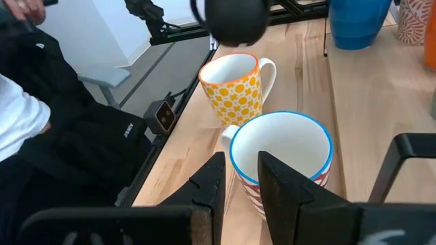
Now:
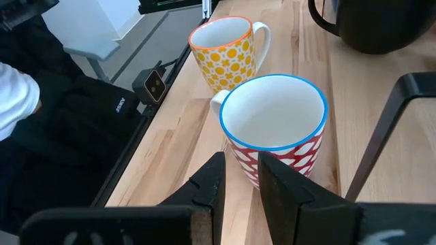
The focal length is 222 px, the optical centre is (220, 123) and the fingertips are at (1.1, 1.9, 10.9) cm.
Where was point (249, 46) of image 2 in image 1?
[256, 81]
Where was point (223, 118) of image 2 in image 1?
[233, 154]
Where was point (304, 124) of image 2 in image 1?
[311, 161]
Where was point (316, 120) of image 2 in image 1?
[322, 158]
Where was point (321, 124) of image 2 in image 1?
[328, 161]
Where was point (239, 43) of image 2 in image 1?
[246, 79]
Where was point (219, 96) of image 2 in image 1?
[228, 132]
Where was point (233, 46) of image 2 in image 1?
[240, 82]
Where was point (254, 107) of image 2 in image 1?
[262, 142]
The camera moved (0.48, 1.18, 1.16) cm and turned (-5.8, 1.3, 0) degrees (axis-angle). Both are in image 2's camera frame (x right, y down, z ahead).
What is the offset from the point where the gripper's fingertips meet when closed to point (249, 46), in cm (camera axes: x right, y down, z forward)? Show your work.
Match in image 1: (256, 81)
Lens distortion: small, but the shift is too small to rely on once the turn is undone
Depth ≈ 28.0 cm
Right of the camera = (x − centre x) × depth / focal length = (249 − 220) × 28.0 / 222 = 3.7 cm
Down from the camera = (y − centre y) × depth / focal length = (46 − 123) × 28.0 / 222 = -9.7 cm
From the fingertips = (right, down, depth) − fingertips = (3.7, -9.7, 28.0) − (1.1, 1.9, 10.9) = (2.6, -11.6, 17.1) cm
Between the fingers? no
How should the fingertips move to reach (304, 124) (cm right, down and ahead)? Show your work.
Match in image 1: (311, 161)
Lens distortion: small, but the shift is too small to rely on once the turn is undone
Depth ≈ 20.8 cm
Right of the camera = (x − centre x) × depth / focal length = (304 − 220) × 20.8 / 222 = 7.9 cm
Down from the camera = (y − centre y) × depth / focal length = (124 − 123) × 20.8 / 222 = 0.1 cm
From the fingertips = (right, down, depth) − fingertips = (7.9, 0.1, 20.8) − (1.1, 1.9, 10.9) = (6.8, -1.8, 9.9) cm
Between the fingers? no
